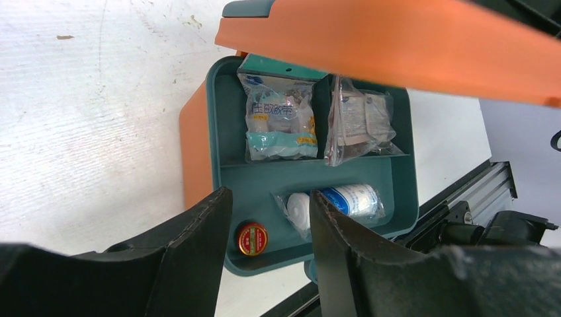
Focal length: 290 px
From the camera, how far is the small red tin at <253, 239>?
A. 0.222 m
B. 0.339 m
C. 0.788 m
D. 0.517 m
A. 0.222 m
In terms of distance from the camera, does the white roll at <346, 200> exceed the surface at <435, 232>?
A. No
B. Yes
A. No
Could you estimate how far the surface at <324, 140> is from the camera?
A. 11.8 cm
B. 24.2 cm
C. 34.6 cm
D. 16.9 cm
B. 24.2 cm
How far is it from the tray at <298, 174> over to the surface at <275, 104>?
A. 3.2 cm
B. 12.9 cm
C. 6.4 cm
C. 6.4 cm
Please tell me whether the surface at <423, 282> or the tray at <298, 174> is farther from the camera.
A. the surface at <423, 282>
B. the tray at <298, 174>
B. the tray at <298, 174>
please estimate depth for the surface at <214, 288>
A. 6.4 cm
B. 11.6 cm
B. 11.6 cm
